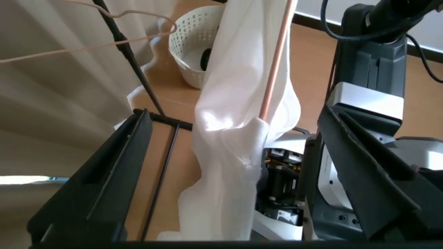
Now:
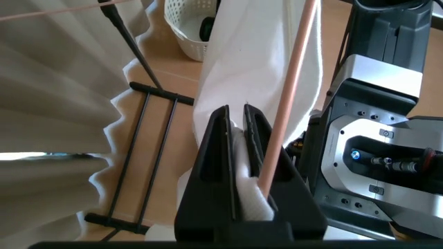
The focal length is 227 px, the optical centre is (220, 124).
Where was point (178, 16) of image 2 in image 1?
[181, 48]
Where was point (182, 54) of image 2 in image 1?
[184, 83]
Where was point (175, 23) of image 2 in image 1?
[178, 54]
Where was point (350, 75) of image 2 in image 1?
[339, 100]
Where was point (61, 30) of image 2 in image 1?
[76, 62]
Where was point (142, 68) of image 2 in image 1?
[147, 95]
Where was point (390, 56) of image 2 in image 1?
[374, 83]
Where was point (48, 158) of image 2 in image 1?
[53, 182]
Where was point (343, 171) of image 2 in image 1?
[339, 188]
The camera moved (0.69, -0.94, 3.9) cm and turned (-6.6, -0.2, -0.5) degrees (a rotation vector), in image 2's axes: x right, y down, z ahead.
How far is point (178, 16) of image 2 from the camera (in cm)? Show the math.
In image 1: (181, 48)
Lens distortion: small
With the camera's turn undone = (181, 48) rotated by (6.6, 0.2, 0.5) degrees = (181, 17)
Disparity in x = 181 - 178 = 3 px, too small to triangulate
Depth by eye: about 132.0 cm
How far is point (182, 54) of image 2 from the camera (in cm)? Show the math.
In image 1: (184, 83)
Lens distortion: small
With the camera's turn undone = (184, 83) rotated by (6.6, 0.2, 0.5) degrees = (184, 55)
Disparity in x = 184 - 182 = 2 px, too small to triangulate
Depth by eye: about 141.0 cm
